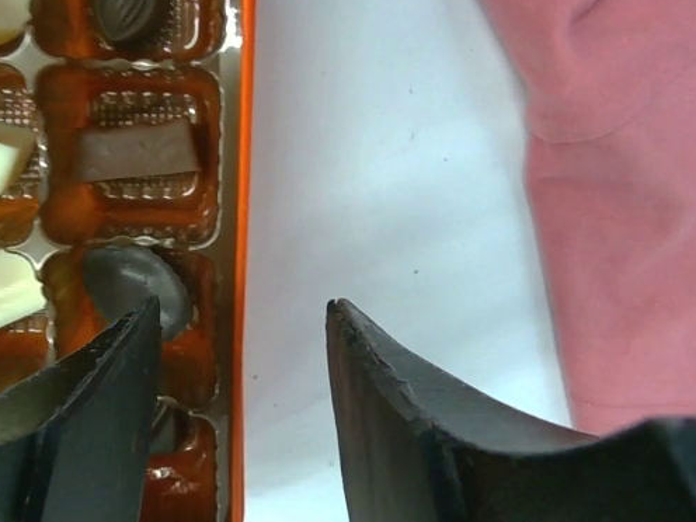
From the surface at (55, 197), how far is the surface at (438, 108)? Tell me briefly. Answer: Estimated: 12.2 centimeters.
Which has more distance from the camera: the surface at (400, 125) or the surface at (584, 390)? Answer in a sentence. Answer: The surface at (584, 390) is the farther one.
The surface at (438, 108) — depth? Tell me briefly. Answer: Roughly 20.1 centimeters.
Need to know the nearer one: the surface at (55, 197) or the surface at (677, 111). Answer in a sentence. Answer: The surface at (55, 197) is the nearer one.
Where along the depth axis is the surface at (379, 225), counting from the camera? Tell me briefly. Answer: Close to 20.6 centimeters.
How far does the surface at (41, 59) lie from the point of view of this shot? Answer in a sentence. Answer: It's about 13.8 centimeters away.
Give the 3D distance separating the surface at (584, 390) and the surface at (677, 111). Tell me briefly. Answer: About 9.9 centimeters, straight-line.
